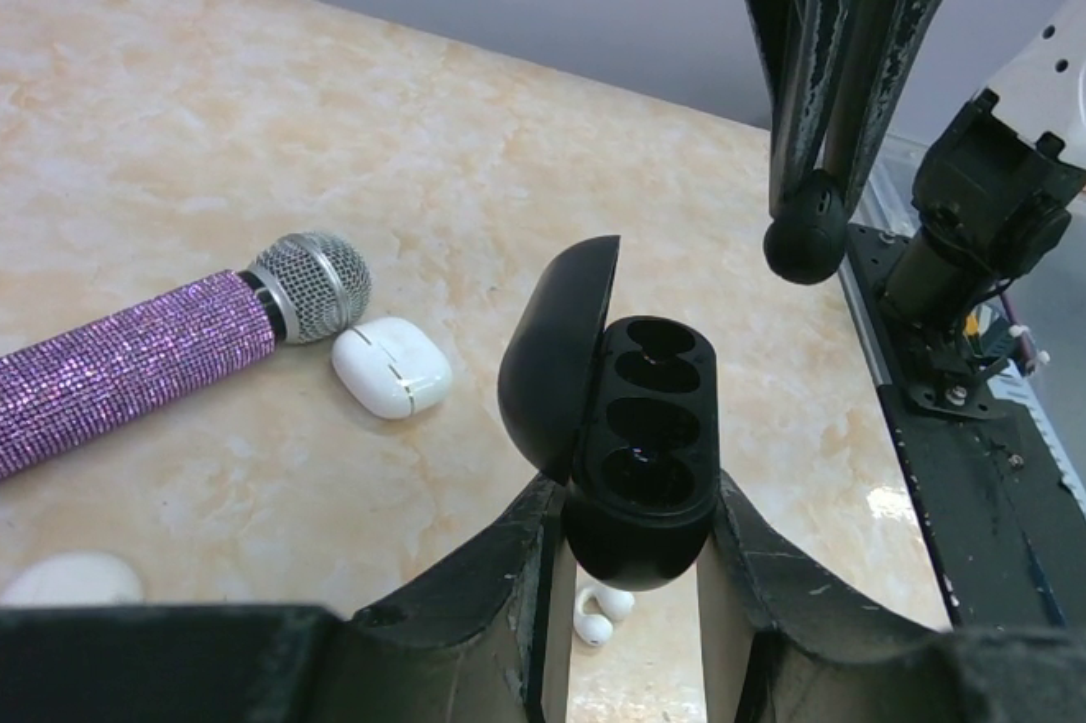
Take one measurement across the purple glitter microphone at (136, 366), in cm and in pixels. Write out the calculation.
Real size ~ 4.0 cm
Edges: (113, 313), (155, 408)
Size in the image = sqrt((155 - 113)**2 + (408 - 313)**2) = 104 px
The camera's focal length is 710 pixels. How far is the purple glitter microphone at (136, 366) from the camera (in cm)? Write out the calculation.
Depth = focal length * real size / size in the image = 710 * 4.0 / 104 = 27.3 cm
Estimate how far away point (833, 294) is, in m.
0.516
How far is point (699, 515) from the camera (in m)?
0.108
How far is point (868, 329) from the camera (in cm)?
49.6
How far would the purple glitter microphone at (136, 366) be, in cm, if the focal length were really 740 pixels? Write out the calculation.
Depth = focal length * real size / size in the image = 740 * 4.0 / 104 = 28.5 cm
